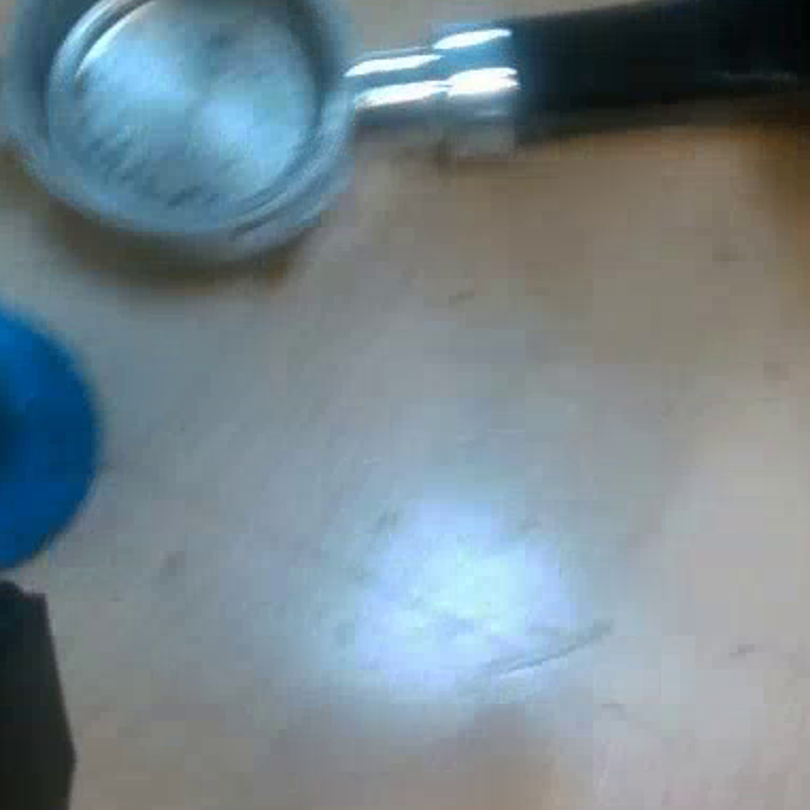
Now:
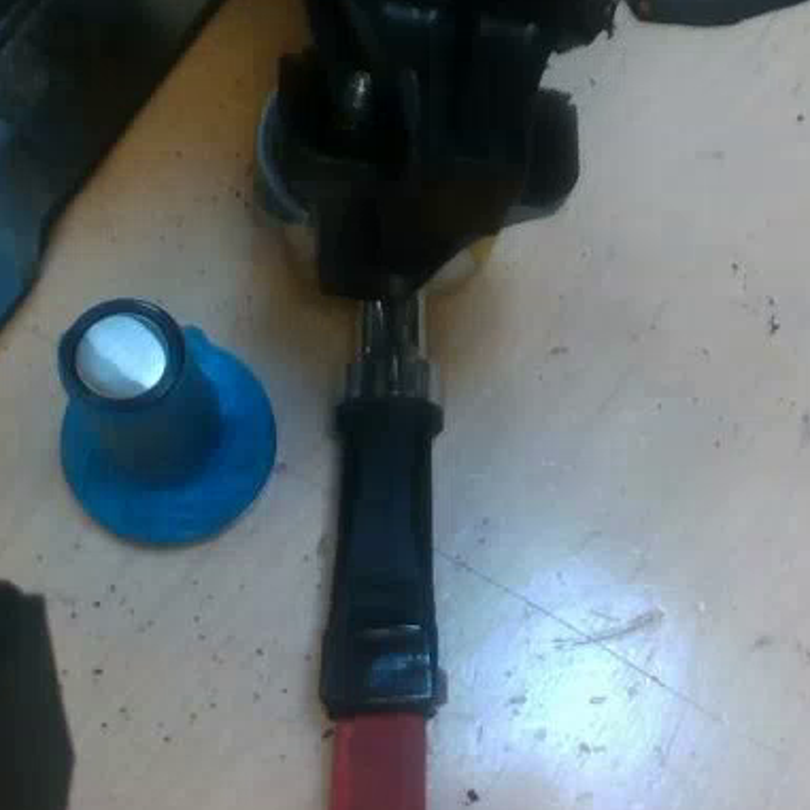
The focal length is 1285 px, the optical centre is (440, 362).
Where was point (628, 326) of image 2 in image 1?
[551, 256]
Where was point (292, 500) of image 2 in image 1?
[130, 505]
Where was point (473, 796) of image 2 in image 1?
out of view
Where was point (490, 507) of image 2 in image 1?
[390, 498]
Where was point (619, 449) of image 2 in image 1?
[550, 413]
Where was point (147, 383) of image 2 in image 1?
out of view
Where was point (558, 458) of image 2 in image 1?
[473, 429]
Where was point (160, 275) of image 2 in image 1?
out of view
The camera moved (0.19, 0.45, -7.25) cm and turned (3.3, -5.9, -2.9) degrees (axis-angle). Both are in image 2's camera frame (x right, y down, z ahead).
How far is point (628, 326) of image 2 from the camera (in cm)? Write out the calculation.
Match in image 1: (551, 256)
Lens distortion: small
Corrected for the turn = (551, 256) rotated by (-3.3, 5.9, 2.9) degrees = (689, 338)
Shift in x = 689 - 628 = 61 px
Pixels from centre = 689 - 440 = 249 px
Depth = (focal length * move right - pixels from centre * move ahead) / shift = (1285 * 0.19 - 249 * (-7.25)) / 61 = (244.15 - (-1805.25)) / 61 = 2049.4 / 61 = 33.6 cm
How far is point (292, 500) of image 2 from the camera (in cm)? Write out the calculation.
Match in image 1: (130, 505)
Lens distortion: small
Corrected for the turn = (130, 505) rotated by (-3.3, 5.9, 2.9) degrees = (257, 565)
Shift in y = 565 - 500 = 65 px
Pixels from centre = 565 - 362 = 203 px
Depth = (focal length * move down - pixels from centre * move ahead) / shift = (1285 * 0.45 - 203 * (-7.25)) / 65 = (578.25 - (-1471.75)) / 65 = 2050 / 65 = 31.5 cm
